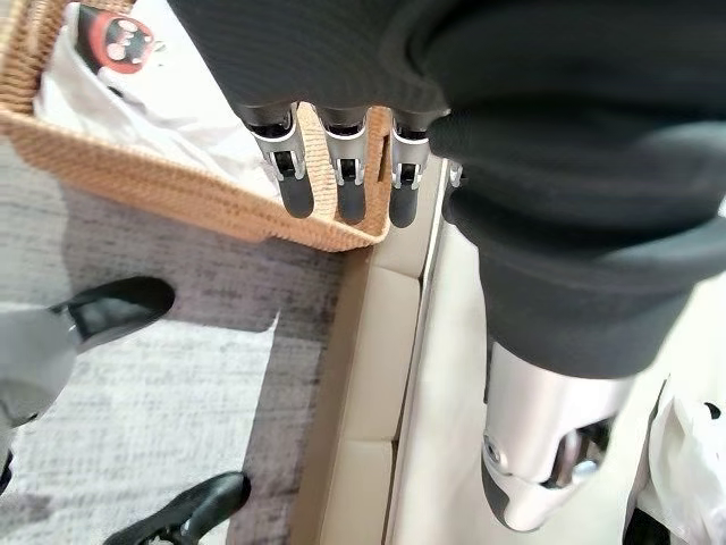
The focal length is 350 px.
(1) Tell me how far into the scene the point at (557,442) sits, measured from the camera. Report lengths in inches. No need to be exact.
Solution: 3 in
(2) Is the point at (290,152) nearer the camera than the point at (670,319), or is it the reverse?
[a] the point at (670,319)
[b] the point at (290,152)
Solution: [a]
(3) quick q: the point at (379,388) under 50 in from the cam?
[a] Yes
[b] No
Solution: [a]
